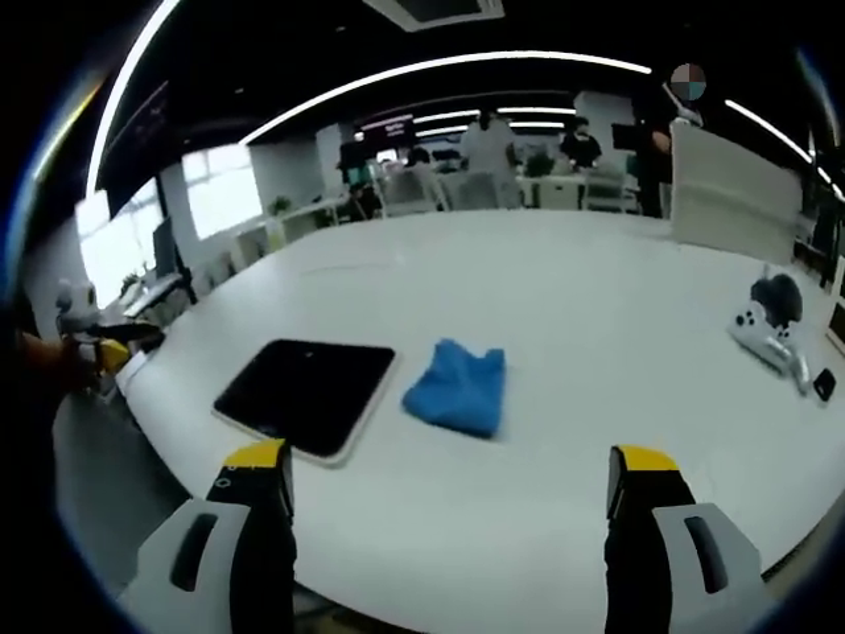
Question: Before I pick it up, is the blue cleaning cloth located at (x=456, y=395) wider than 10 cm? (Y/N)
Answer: N

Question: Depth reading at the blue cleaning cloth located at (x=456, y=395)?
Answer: 24 cm

